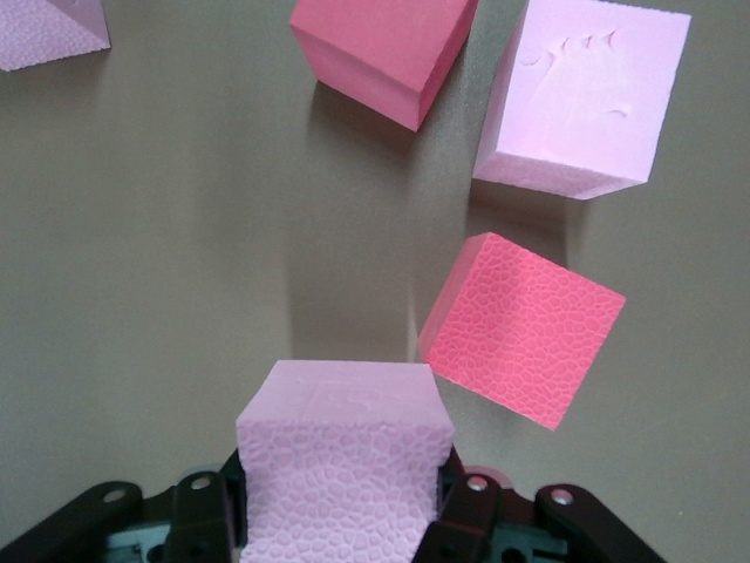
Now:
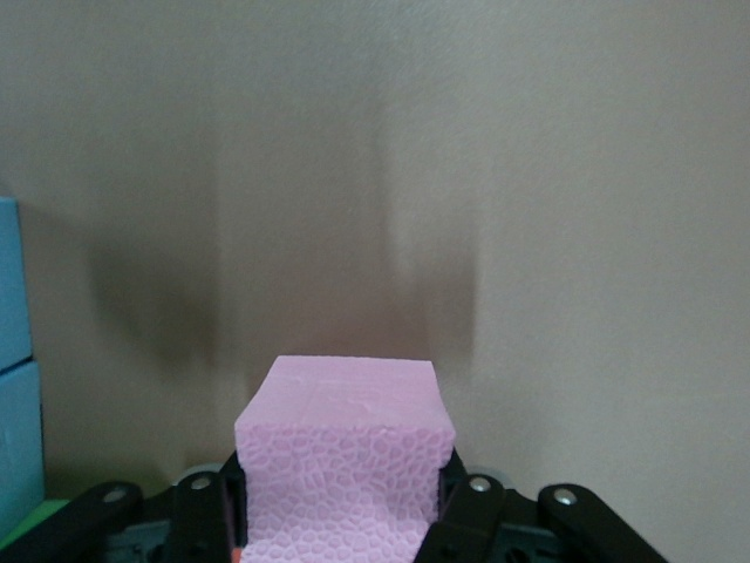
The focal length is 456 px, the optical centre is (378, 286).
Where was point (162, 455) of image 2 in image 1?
out of view
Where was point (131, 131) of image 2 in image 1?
out of view
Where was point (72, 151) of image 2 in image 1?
out of view
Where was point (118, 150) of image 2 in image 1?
out of view
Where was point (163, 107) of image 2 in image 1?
out of view
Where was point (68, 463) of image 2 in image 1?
out of view
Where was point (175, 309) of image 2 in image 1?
out of view
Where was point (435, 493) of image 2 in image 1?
moved
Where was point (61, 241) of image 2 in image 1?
out of view
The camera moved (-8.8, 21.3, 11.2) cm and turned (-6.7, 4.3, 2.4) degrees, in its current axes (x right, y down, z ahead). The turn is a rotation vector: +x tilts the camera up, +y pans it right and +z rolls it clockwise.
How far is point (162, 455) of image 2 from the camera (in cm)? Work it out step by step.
In image 1: out of view, so can't triangulate
Depth ~ 18.3 cm
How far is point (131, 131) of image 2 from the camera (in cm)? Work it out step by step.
In image 1: out of view, so can't triangulate
Depth ~ 15.9 cm
